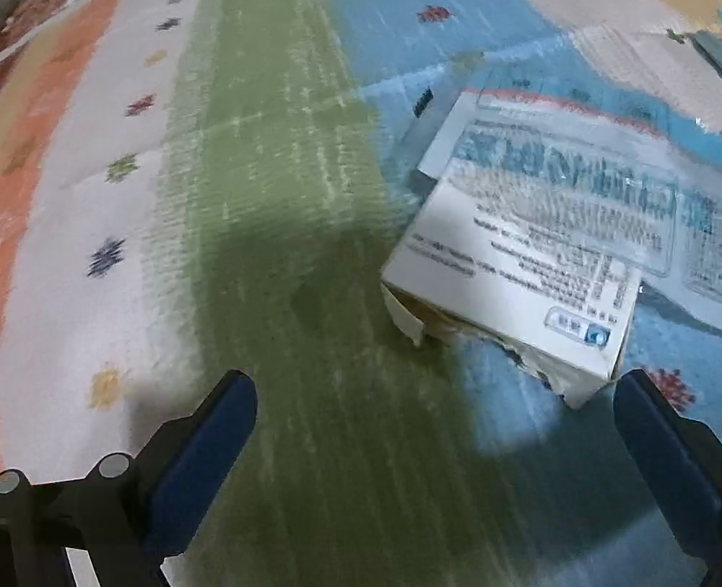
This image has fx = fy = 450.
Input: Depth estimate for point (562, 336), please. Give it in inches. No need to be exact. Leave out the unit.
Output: 4
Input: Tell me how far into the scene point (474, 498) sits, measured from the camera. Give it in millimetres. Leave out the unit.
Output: 116
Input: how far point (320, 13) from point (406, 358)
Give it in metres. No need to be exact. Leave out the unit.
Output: 0.23
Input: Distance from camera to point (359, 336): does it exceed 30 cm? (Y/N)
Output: N
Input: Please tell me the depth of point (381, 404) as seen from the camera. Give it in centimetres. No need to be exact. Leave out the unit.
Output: 13
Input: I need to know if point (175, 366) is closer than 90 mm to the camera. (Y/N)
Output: N
